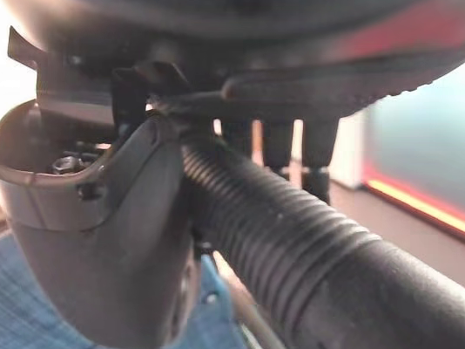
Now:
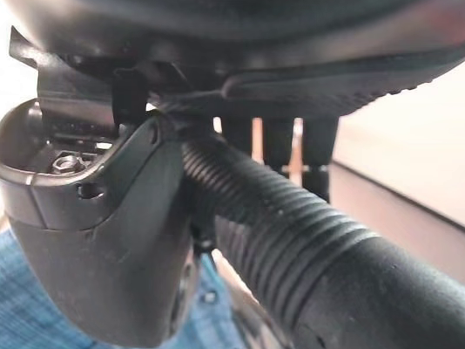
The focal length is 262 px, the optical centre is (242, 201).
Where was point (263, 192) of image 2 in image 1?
on the gripper
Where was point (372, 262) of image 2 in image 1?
on the gripper
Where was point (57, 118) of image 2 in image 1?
on the gripper
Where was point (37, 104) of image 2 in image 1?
on the gripper
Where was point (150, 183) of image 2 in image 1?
on the gripper
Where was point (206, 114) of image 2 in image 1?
on the gripper
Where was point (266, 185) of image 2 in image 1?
on the gripper
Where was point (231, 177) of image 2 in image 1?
on the gripper
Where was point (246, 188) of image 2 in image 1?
on the gripper
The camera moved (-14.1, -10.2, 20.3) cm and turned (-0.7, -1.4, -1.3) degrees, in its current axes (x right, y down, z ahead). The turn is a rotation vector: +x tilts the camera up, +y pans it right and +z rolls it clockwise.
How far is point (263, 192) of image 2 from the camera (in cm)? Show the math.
In image 1: it moves with the camera, so can't triangulate
Estimated depth ≈ 8.0 cm
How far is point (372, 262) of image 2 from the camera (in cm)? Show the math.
In image 1: it moves with the camera, so can't triangulate
Estimated depth ≈ 6.2 cm
